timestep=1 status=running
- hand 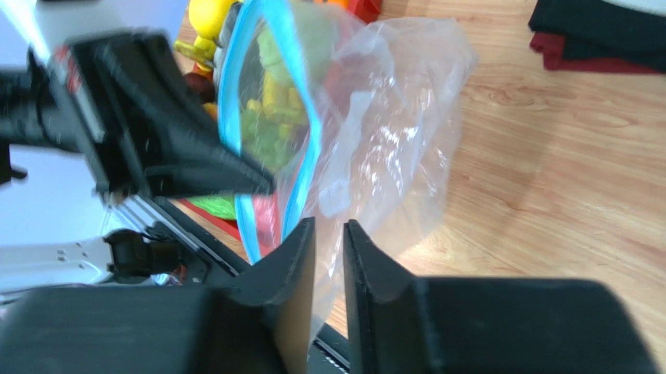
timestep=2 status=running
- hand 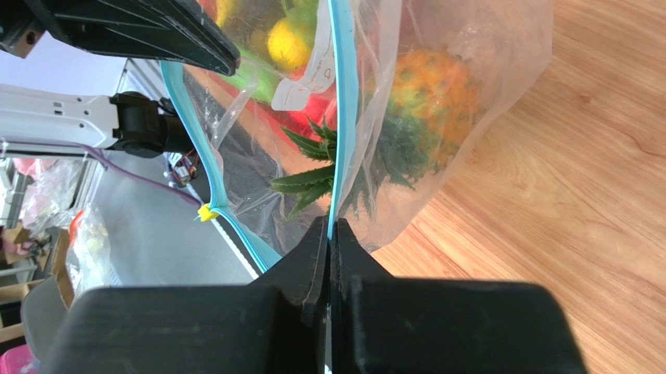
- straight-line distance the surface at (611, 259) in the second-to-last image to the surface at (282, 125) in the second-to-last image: 33.2 cm
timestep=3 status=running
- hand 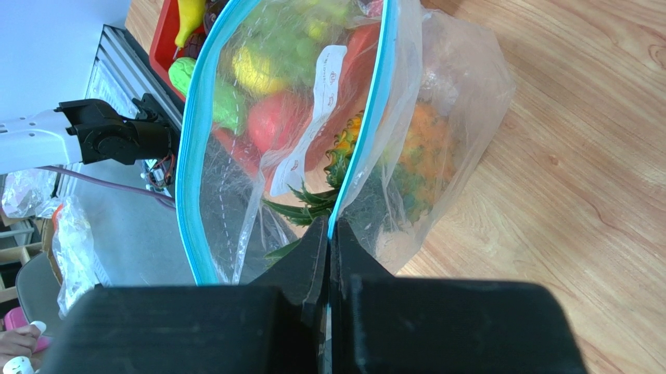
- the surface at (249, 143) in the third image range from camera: 20.4 cm
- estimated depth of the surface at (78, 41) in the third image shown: 67.0 cm
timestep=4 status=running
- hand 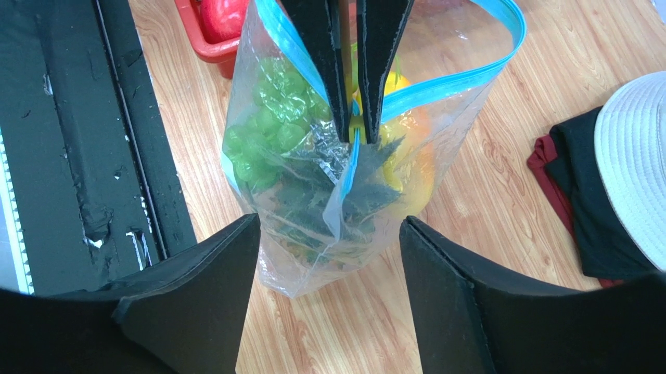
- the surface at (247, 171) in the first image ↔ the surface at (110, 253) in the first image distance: 45.2 cm
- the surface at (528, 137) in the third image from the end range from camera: 31.5 cm
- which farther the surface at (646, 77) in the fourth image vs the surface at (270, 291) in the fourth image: the surface at (646, 77) in the fourth image
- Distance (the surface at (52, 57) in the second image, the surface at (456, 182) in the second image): 78.7 cm
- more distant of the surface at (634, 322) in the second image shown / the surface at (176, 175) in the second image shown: the surface at (176, 175) in the second image shown
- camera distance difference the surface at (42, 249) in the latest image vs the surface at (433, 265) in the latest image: 23.2 cm
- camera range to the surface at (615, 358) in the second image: 28.2 cm
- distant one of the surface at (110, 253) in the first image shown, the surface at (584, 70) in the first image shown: the surface at (110, 253) in the first image shown
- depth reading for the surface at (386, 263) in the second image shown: 39.9 cm
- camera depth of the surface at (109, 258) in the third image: 76.3 cm
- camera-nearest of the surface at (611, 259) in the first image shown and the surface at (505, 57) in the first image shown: the surface at (611, 259) in the first image shown
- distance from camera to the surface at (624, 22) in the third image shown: 24.7 cm
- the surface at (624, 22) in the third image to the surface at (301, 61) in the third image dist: 24.7 cm
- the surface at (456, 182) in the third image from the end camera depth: 35.2 cm
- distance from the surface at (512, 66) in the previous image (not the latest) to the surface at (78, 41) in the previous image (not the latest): 78.9 cm
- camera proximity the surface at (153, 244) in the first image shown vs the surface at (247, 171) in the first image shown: the surface at (247, 171) in the first image shown
